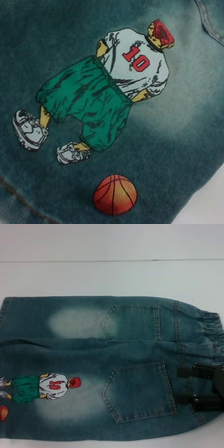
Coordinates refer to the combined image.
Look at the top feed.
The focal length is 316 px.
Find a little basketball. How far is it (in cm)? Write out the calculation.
Position in the image: (115, 194)
Edges: (101, 182), (128, 210)
Size in the image = sqrt((128 - 101)^2 + (210 - 182)^2) = 39 px
True size ≈ 2.6 cm
Distance = focal length * true size / size in the image = 316 * 2.6 / 39 = 21.1 cm
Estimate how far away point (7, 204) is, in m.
0.178
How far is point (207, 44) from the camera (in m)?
0.299
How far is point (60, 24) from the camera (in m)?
0.222
